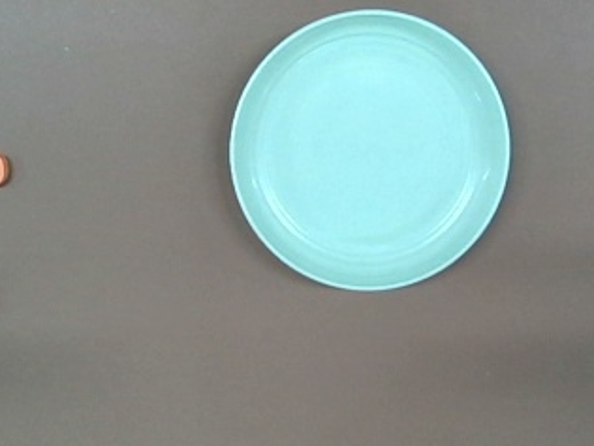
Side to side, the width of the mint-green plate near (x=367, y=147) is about 19.7 centimetres.
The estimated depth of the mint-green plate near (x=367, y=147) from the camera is 53.4 centimetres.
